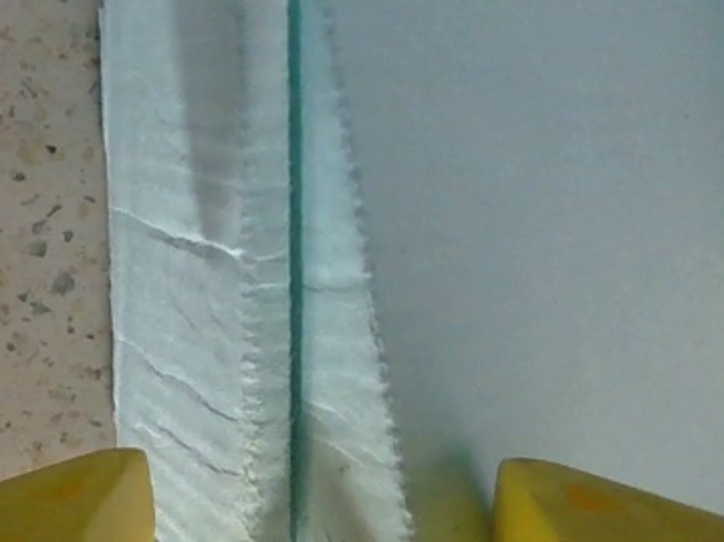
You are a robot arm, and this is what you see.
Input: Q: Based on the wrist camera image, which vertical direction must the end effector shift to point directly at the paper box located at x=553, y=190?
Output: up
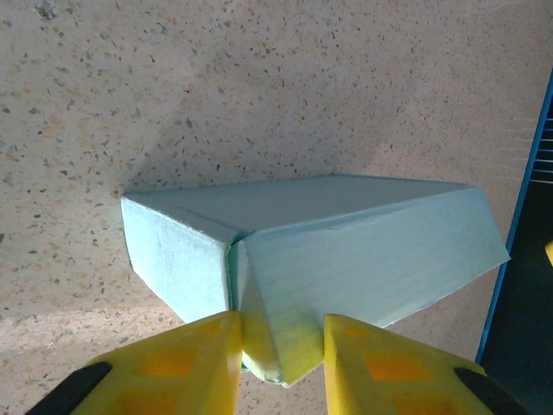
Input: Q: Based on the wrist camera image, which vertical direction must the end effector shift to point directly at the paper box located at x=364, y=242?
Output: up
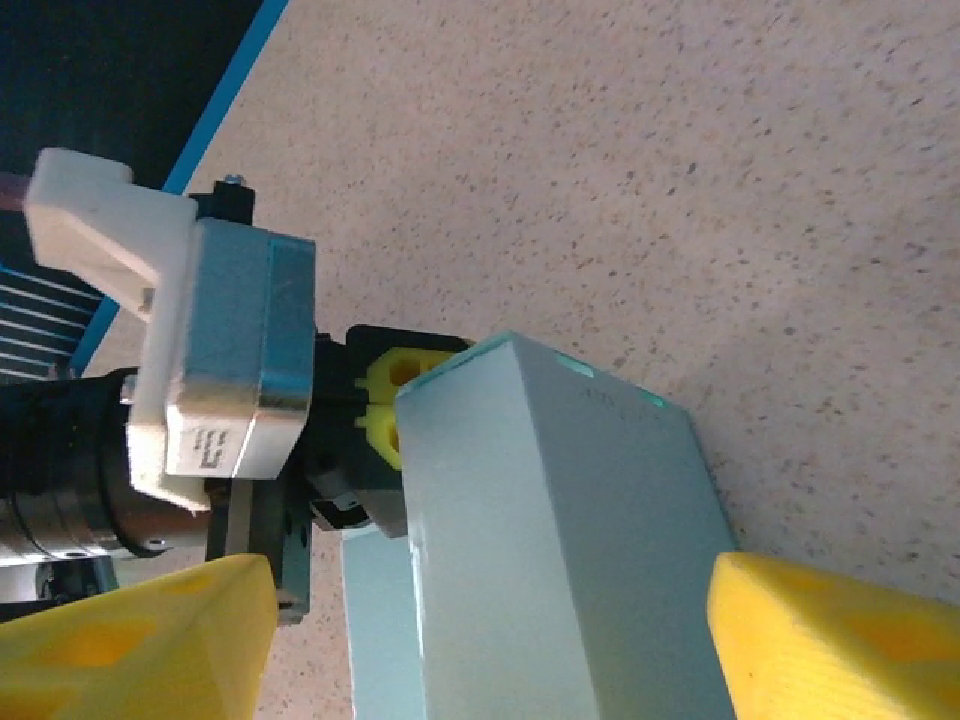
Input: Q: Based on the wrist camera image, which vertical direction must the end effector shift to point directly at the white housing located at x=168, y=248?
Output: up
